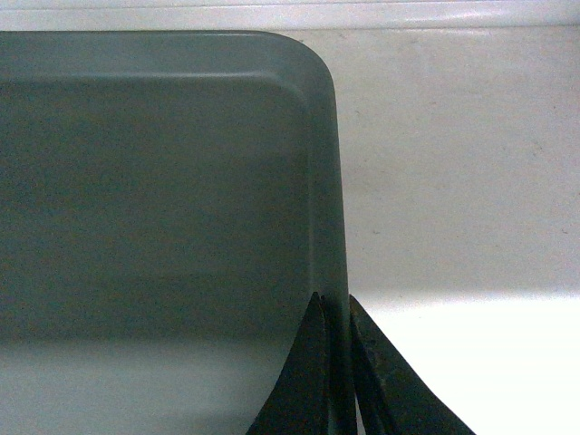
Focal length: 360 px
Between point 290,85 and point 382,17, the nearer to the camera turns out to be point 290,85.
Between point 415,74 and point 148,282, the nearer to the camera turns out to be point 148,282.
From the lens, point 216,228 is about 11.9cm away.
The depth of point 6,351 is 9.8cm.
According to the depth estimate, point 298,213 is 12.6cm from the camera.
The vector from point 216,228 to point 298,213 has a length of 2.8cm.
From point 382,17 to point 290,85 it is 15.8cm.
